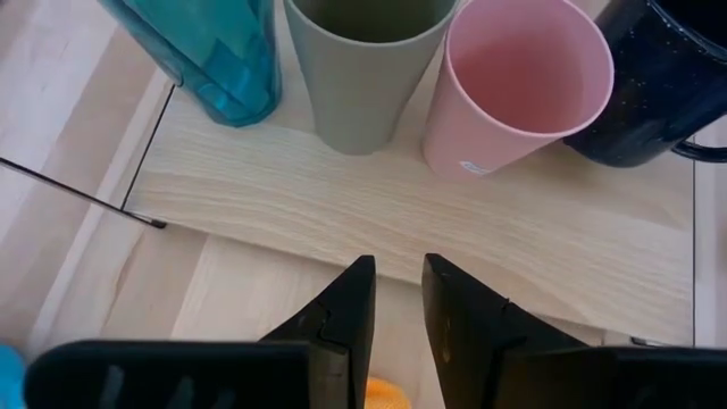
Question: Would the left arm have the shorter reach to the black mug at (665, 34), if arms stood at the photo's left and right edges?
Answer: No.

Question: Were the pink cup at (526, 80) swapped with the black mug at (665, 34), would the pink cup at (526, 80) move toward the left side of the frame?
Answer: No.

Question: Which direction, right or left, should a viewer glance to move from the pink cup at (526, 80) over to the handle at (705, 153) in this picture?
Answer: Right.

